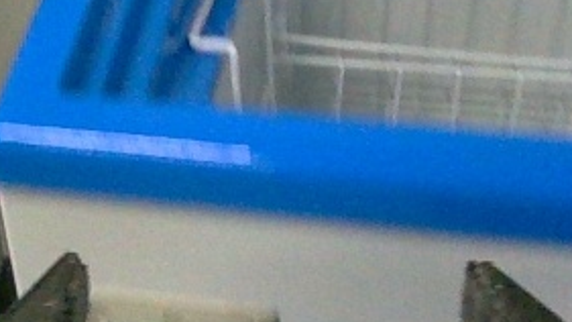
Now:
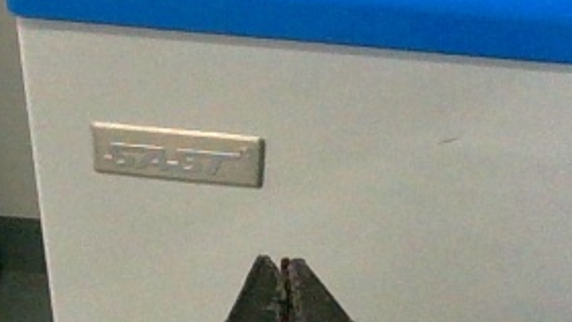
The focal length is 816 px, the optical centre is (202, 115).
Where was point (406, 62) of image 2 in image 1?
[439, 247]
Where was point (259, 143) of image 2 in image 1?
[272, 317]
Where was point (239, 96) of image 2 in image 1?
[249, 272]
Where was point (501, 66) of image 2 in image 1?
[550, 255]
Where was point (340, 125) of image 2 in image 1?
[364, 305]
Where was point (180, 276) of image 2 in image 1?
out of view
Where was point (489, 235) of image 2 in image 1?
out of view
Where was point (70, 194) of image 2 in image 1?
out of view
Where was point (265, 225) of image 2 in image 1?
out of view
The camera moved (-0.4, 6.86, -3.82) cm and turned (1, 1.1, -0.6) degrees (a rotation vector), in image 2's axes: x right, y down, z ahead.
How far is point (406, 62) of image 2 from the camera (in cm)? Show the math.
In image 1: (439, 247)
Lens distortion: small
Without the rotation = (439, 247) rotated by (-1, -1.1, 0.6) degrees = (421, 263)
Disparity in y = 263 - 62 = 201 px
Pixels from centre = 263 - 115 = 148 px
Depth = (focal length × move down - pixels from centre × move ahead) / disparity = (816 × 6.86 - 148 × (-3.82)) / 201 = (5597.76 - (-565.36)) / 201 = 6163.12 / 201 = 30.7 cm
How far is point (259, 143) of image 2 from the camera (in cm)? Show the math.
In image 1: (272, 317)
Lens distortion: small
Without the rotation = (272, 317) rotated by (-1, -1.1, 0.6) degrees = (254, 333)
Disparity in y = 333 - 143 = 190 px
Pixels from centre = 333 - 115 = 218 px
Depth = (focal length × move down - pixels from centre × move ahead) / disparity = (816 × 6.86 - 218 × (-3.82)) / 190 = (5597.76 - (-832.76)) / 190 = 6430.52 / 190 = 33.8 cm
